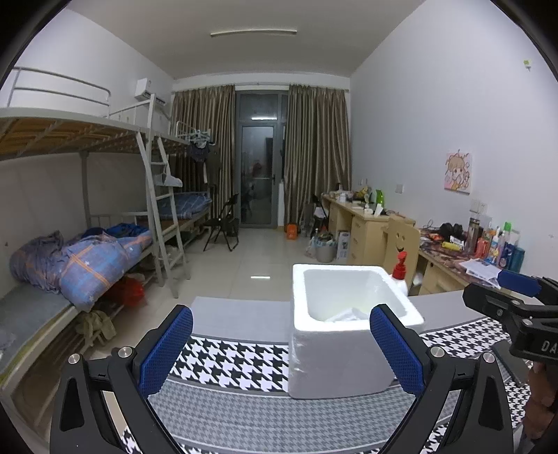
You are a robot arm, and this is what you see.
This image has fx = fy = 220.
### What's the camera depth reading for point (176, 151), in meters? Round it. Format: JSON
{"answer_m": 2.9}

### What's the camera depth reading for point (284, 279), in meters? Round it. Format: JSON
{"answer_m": 2.2}

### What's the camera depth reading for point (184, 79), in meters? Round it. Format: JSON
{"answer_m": 3.0}

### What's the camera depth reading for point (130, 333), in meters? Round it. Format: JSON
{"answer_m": 1.2}

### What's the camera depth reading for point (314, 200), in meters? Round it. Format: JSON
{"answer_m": 3.2}

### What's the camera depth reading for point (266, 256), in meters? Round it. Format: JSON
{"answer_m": 2.8}

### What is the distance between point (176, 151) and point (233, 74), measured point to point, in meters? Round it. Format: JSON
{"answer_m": 1.8}

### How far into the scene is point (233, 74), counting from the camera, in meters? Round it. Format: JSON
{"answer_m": 3.0}

